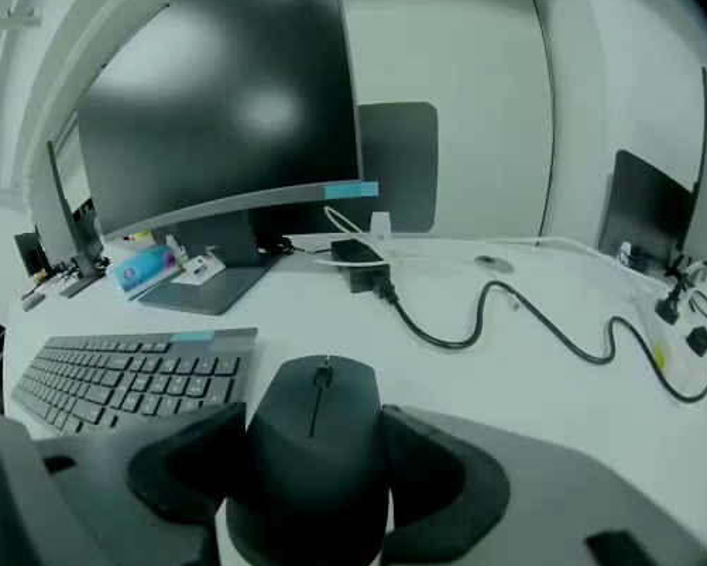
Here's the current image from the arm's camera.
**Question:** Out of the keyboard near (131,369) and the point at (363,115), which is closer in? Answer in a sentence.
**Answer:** Measured from the camera, the closer of the keyboard near (131,369) and the point at (363,115) is the keyboard near (131,369).

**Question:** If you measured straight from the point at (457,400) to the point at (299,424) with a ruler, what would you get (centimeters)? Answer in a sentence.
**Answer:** distance from the point at (457,400) to the point at (299,424) is roughly 12.2 cm

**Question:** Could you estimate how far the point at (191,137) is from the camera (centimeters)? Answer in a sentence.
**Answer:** The camera is separated from the point at (191,137) by 17.9 cm.

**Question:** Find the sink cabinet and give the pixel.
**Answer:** I can't find the sink cabinet in this picture.

